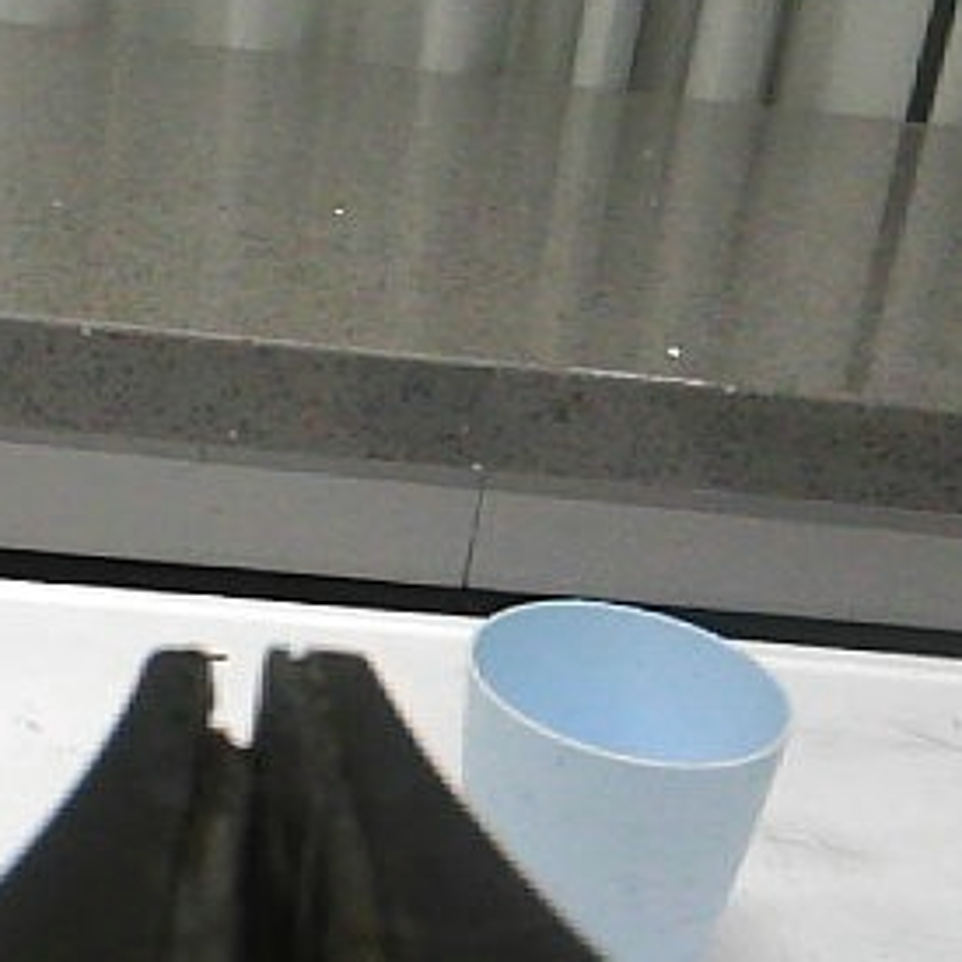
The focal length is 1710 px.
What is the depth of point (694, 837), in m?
0.379
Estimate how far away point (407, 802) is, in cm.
9.8
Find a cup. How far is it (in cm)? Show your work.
Position in the image: (634, 809)
Opposite edges: (461, 731), (745, 841)
Apparent span = √((745 - 461)² + (841 - 731)²) = 305 px
Actual span ≈ 6.7 cm
Depth = focal length × actual span / apparent span = 1710 × 6.7 / 305 = 37.6 cm
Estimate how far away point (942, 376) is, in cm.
62.6
